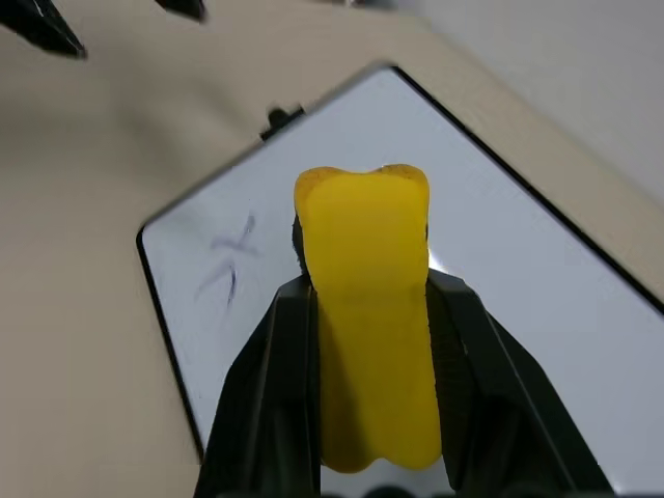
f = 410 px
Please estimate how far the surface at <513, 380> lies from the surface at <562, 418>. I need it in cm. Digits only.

0.8

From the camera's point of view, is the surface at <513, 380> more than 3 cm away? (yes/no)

Yes.

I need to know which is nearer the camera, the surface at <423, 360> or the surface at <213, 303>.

surface at <423, 360>

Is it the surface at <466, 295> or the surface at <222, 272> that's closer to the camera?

surface at <466, 295>

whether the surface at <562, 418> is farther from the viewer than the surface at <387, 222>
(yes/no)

No.

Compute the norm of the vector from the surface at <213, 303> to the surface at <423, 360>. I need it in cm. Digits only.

16.9

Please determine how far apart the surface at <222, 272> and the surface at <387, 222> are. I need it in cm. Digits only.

16.7

